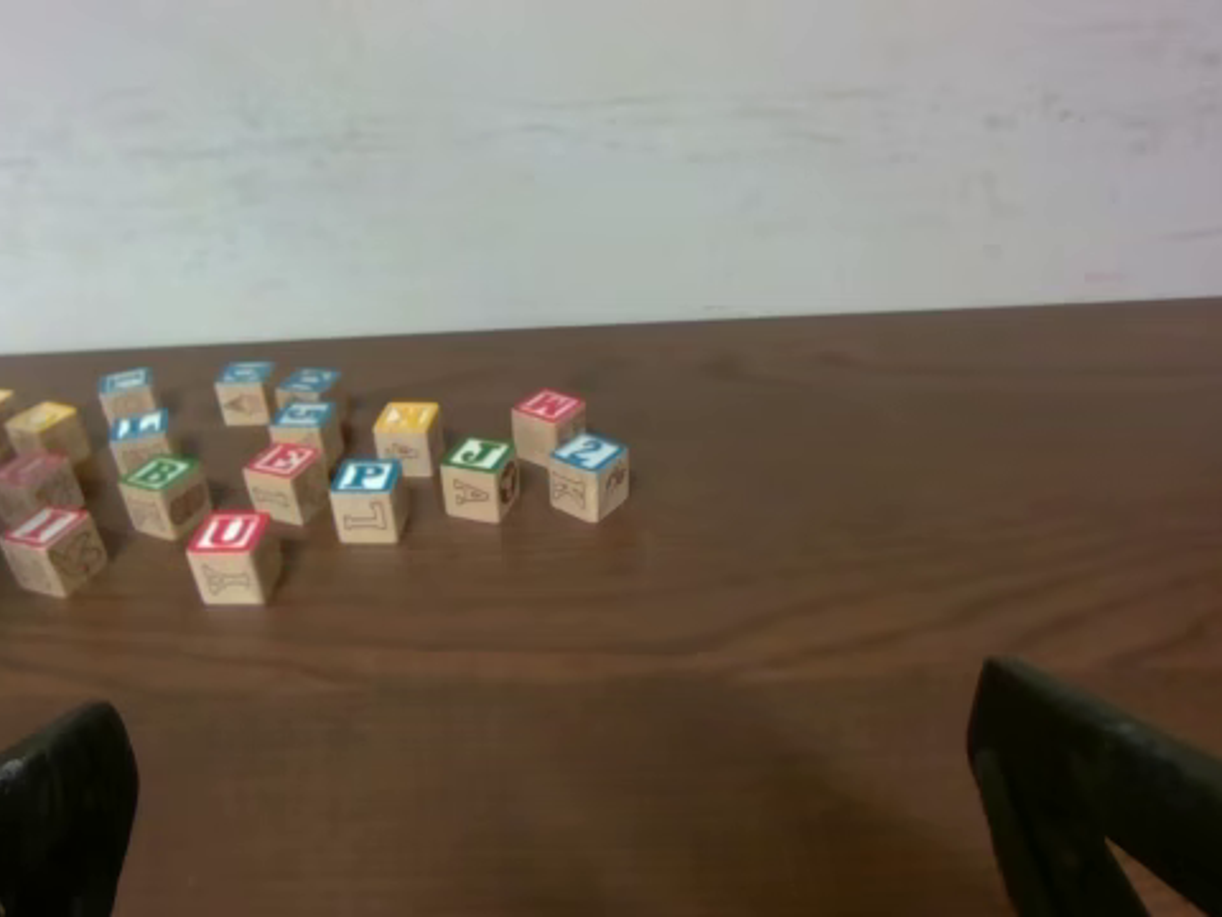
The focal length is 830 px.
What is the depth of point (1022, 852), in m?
0.08
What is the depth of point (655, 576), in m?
0.37
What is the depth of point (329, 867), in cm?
26.2
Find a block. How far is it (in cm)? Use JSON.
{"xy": [232, 551], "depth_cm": 35.9}
